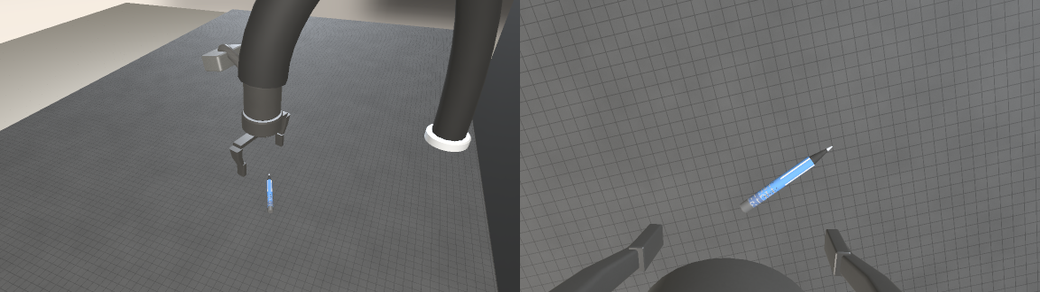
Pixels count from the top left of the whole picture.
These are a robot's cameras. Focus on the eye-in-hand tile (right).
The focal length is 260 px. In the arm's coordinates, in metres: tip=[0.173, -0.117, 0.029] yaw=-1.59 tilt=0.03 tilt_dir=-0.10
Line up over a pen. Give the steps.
Pen: at (782, 181)
Going straight down, the gripper lands at: (753, 182)
Error right in the image ≈ 0.027 m
Error up in the image ≈ 0.006 m
Image right, in the arm's axes = (cos(yaw), sin(yaw)) = (cos(-1.59), sin(-1.59)) = (-0.019, -1.000)
Image up, in the arm's axes = (-sin(yaw), cos(yaw)) = (1.000, -0.019)
Move = error right · image right + error up · image up = 0.027 · (-0.019, -1.000) + 0.006 · (1.000, -0.019) = (0.005, -0.027) m
Target = tip + move = (0.173, -0.117) + (0.005, -0.027) = (0.178, -0.144) m
Length of the move = √(0.005² + (-0.027)²) = 0.027 m
Lined up before the move (within 0.02 m)? 0.027 ≥ 0.02, so no
